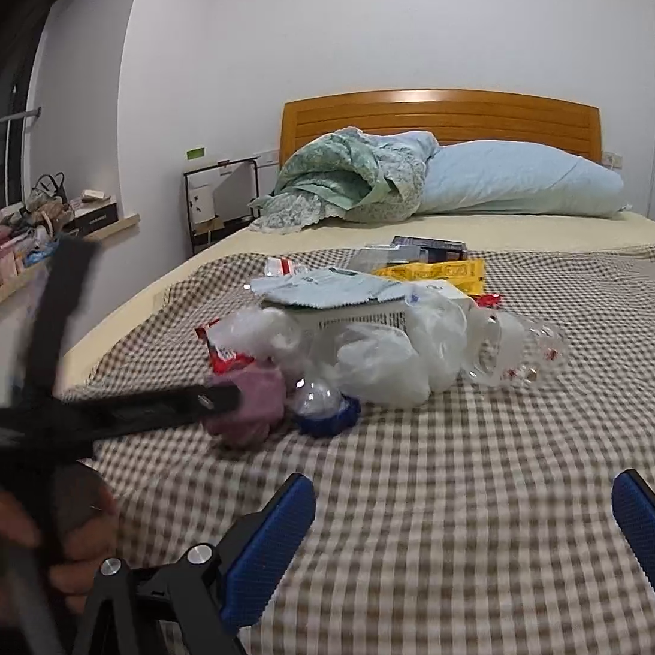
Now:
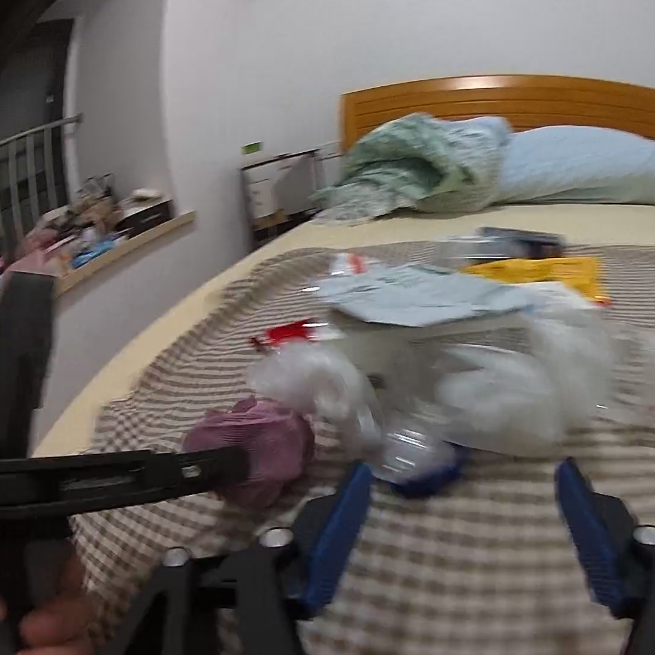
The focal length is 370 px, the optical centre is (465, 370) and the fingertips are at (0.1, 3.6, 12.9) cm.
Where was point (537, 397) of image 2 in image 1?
[405, 360]
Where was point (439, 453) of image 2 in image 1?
[336, 400]
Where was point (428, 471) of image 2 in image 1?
[327, 414]
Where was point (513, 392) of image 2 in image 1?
[388, 356]
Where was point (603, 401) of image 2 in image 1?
[467, 368]
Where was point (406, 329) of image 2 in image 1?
[317, 312]
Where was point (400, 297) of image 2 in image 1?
[316, 291]
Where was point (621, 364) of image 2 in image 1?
[489, 343]
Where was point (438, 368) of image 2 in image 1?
[339, 340]
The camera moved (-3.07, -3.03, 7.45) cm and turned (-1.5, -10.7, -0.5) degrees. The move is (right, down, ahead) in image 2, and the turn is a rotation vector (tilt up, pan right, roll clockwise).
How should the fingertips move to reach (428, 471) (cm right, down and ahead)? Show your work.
Match in image 1: (327, 414)
Lens distortion: small
Corrected for the turn = (327, 414) rotated by (1.5, 10.7, 0.5) degrees = (401, 401)
Parallax in y = 401 - 471 = -70 px
Pixels from centre = 401 - 370 = 31 px
Depth = (focal length * move down - pixels from centre * move ahead) / parallax = (370 * (-3.03) - 31 * 7.45) / (-70) = (-1121.1 - 230.95) / (-70) = -1352.05 / (-70) = 19.3 cm
Right of the camera ~ -2.0 cm
Down from the camera ~ 5.5 cm
Offset = (right, down, depth) - fingertips = (-2.0, 5.5, 19.3) - (0.1, 3.6, 12.9) = (-2.1, 1.9, 6.4) cm
Between the fingers? no
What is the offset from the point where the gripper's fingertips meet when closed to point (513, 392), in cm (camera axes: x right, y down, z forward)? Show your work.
Match in image 1: (388, 356)
Lens distortion: small
Corrected for the turn = (388, 356) rotated by (1.5, 10.7, 0.5) degrees = (458, 346)
Parallax in x = 458 - 513 = -55 px
Pixels from centre = 458 - 465 = -7 px
Depth = (focal length * move right - pixels from centre * move ahead) / parallax = (370 * (-3.07) - (-7) * 7.45) / (-55) = (-1135.9 - (-52.15)) / (-55) = -1083.75 / (-55) = 19.7 cm
Right of the camera = (x - centre x) * depth / focal length = (513 - 465) * 19.7 / 370 = 2.6 cm
Down from the camera = (y - centre y) * depth / focal length = (392 - 370) * 19.7 / 370 = 1.2 cm
Offset = (right, down, depth) - fingertips = (2.6, 1.2, 19.7) - (0.1, 3.6, 12.9) = (2.5, -2.4, 6.8) cm
Between the fingers? no
